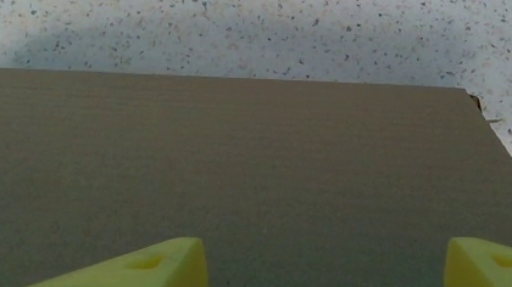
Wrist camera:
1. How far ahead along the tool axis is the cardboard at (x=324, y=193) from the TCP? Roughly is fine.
4 cm
